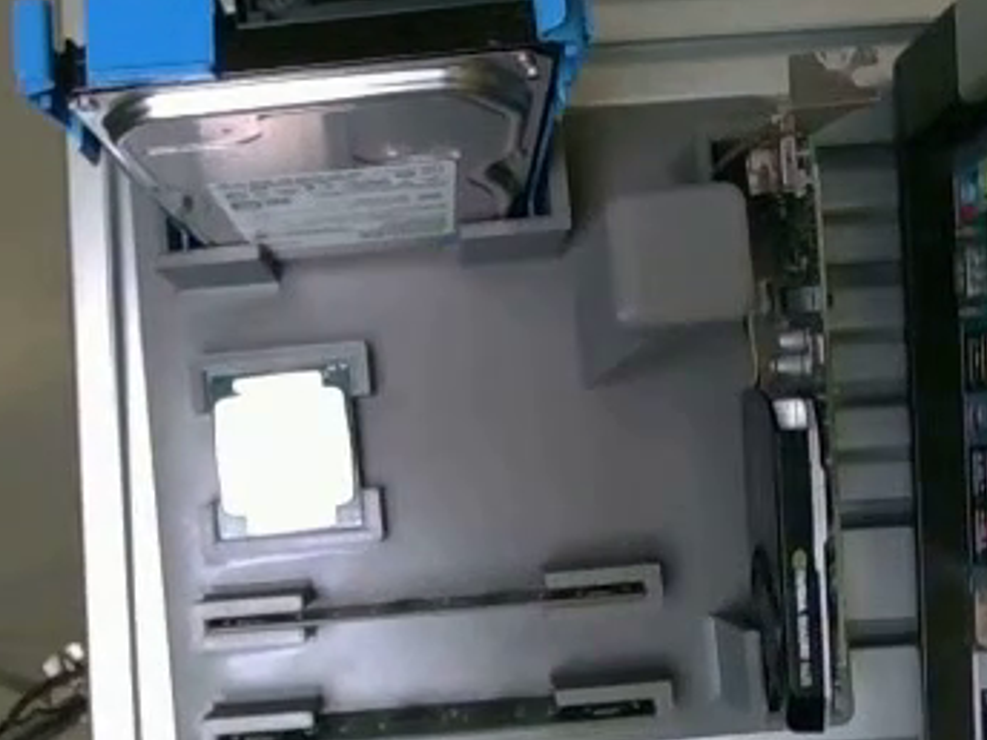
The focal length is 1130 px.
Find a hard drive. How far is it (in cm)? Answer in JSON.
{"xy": [299, 119], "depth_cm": 24.0}
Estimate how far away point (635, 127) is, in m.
0.376
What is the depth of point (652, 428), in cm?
36.6
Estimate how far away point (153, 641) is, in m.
0.385
